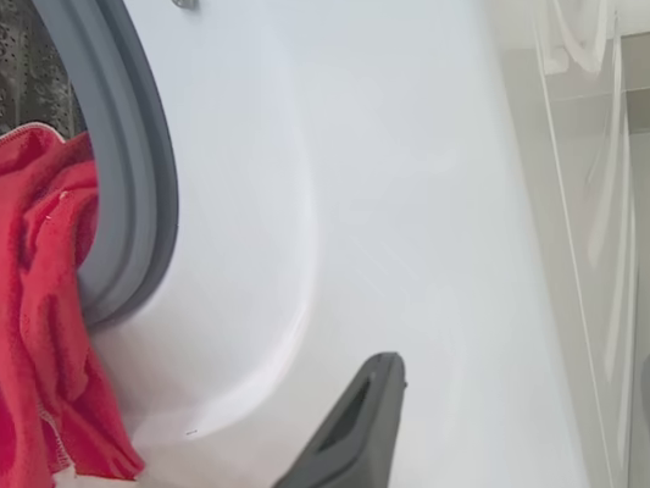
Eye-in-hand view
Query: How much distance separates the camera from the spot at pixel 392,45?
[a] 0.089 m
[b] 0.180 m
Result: b
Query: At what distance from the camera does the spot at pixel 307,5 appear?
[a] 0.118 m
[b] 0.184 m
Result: b
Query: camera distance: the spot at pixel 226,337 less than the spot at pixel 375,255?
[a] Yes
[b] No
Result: b
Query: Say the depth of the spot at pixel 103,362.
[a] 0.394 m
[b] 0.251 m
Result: a
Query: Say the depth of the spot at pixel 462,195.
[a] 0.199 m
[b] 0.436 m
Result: a
